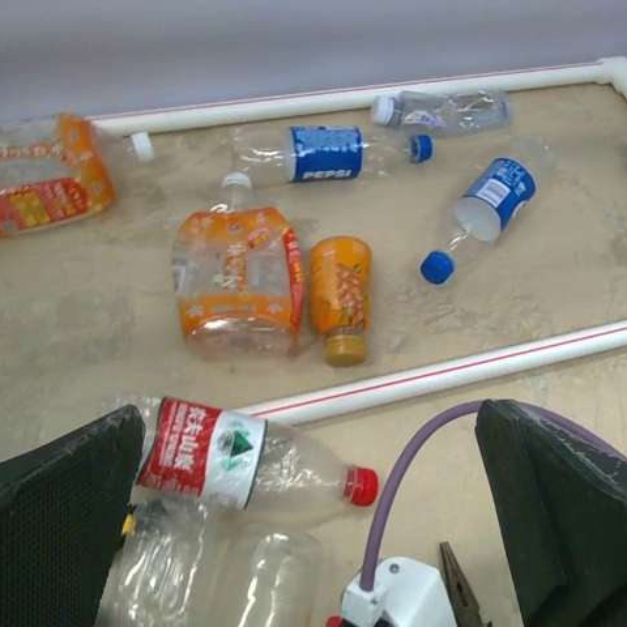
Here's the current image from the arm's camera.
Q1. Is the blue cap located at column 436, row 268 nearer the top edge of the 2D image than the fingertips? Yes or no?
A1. Yes.

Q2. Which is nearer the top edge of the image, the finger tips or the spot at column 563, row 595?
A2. The finger tips.

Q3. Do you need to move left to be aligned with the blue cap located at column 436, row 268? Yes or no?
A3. No.

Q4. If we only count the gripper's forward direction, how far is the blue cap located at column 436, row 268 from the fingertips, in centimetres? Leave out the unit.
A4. 33.1

